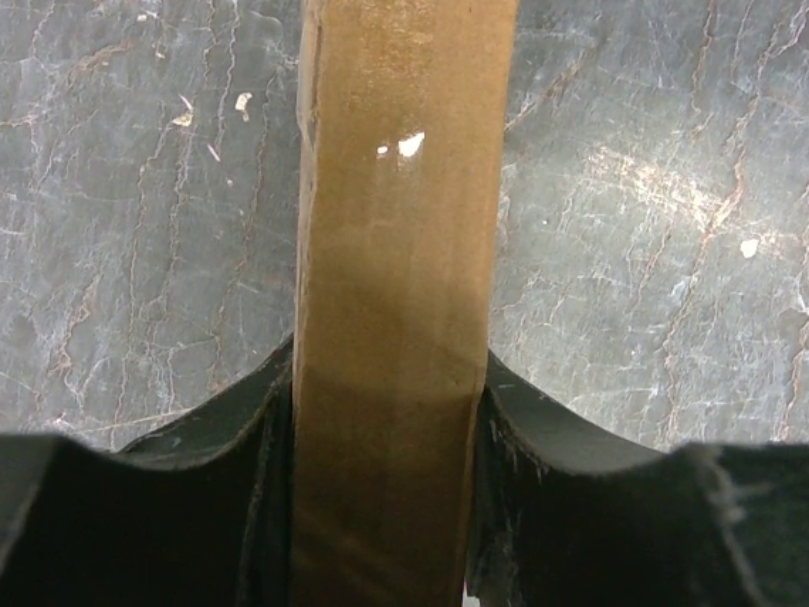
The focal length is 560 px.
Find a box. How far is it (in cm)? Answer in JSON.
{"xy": [408, 36], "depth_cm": 8.7}
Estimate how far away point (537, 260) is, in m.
0.22
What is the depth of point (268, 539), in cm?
8.1
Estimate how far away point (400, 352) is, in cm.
9.2
